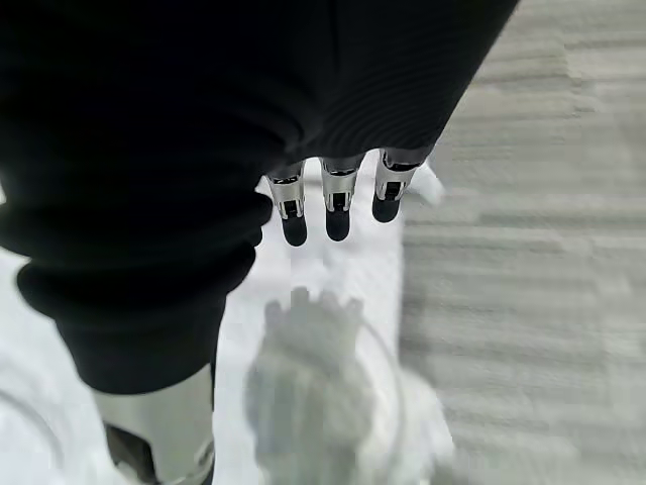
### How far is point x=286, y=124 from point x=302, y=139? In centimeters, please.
0.9 cm

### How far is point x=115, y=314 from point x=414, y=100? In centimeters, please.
7.3 cm

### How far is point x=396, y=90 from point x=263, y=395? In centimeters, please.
19.3 cm

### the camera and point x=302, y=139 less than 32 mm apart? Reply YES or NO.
NO

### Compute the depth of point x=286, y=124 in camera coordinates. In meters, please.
0.059 m

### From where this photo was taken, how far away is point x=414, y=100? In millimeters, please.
73 mm

